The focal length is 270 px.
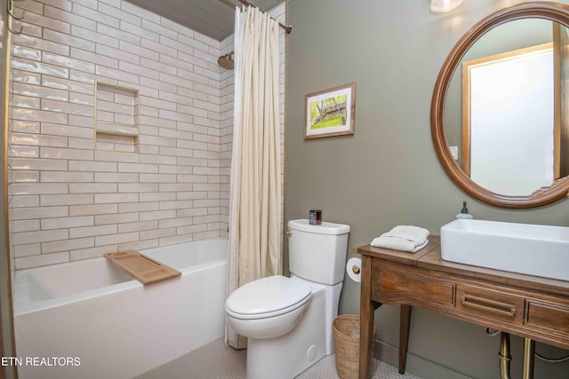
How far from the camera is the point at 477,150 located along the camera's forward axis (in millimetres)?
1380

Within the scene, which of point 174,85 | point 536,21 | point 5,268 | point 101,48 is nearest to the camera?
point 5,268

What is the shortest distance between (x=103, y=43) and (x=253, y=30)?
1174 millimetres

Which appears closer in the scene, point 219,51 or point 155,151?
point 155,151

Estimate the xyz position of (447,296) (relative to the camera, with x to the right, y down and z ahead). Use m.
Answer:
(0.61, 0.40, 1.02)

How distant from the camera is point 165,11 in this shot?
229cm

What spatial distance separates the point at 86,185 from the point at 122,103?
0.71 metres

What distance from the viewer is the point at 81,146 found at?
1.98 metres

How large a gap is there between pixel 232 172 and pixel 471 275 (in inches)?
53.9

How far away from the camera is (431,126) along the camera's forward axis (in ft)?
4.82

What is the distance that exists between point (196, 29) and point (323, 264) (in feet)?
7.93

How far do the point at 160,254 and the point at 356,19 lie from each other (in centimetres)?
237

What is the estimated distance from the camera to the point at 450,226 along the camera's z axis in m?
1.19

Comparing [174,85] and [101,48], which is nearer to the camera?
[101,48]

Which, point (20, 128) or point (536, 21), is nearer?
point (536, 21)

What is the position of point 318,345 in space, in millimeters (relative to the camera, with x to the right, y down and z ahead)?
(214, 978, 1695)

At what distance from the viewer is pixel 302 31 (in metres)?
2.07

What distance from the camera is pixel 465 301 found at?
982 mm

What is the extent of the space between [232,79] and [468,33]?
1971mm

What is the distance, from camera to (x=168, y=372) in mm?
1604

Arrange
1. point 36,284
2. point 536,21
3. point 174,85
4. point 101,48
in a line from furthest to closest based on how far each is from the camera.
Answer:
point 174,85
point 101,48
point 36,284
point 536,21

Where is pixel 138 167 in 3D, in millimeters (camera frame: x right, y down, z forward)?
(-1222, -186, 2266)

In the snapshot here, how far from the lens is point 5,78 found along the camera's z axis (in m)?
0.78
